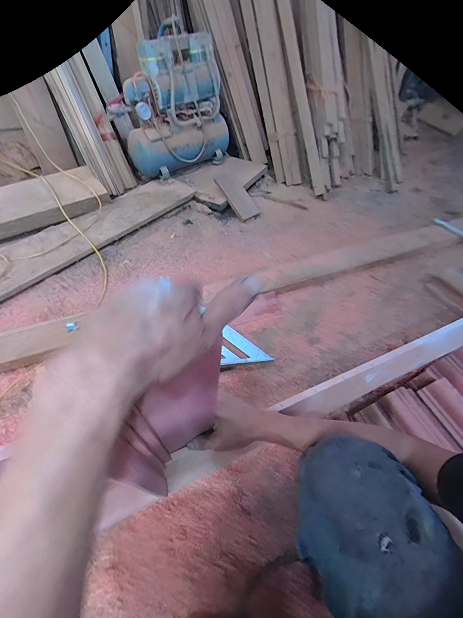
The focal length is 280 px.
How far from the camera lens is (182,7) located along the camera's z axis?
4.316ft

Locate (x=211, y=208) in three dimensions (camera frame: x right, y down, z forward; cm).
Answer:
(-8.4, -42.4, 117.4)

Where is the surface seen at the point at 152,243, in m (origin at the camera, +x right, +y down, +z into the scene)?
(-0.313, -0.259, 1.102)

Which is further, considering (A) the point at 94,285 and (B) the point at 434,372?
(A) the point at 94,285

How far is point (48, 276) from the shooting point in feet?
3.045

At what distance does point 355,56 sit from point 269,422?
5.291 ft

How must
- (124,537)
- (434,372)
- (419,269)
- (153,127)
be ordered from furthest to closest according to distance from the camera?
(153,127)
(419,269)
(434,372)
(124,537)

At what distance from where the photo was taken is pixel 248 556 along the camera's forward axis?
542 millimetres

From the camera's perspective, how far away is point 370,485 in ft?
0.880

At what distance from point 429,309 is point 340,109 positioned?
36.72 inches

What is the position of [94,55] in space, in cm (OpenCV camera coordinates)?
(-54.0, -100.1, 109.8)

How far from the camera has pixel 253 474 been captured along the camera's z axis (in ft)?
2.041

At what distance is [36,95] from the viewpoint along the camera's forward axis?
1093mm

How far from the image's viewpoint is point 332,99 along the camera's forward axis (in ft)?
3.906

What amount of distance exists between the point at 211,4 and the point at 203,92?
33.6 cm

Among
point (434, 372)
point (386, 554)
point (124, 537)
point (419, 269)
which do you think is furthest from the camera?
point (419, 269)

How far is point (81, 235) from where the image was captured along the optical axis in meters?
1.003

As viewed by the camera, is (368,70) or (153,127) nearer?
(153,127)

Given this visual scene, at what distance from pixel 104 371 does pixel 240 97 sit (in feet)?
4.846

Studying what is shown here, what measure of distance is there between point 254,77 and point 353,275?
981 millimetres

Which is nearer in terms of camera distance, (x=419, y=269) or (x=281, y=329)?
(x=281, y=329)

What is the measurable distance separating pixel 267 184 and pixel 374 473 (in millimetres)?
1305

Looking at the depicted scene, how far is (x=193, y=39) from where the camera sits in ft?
3.459
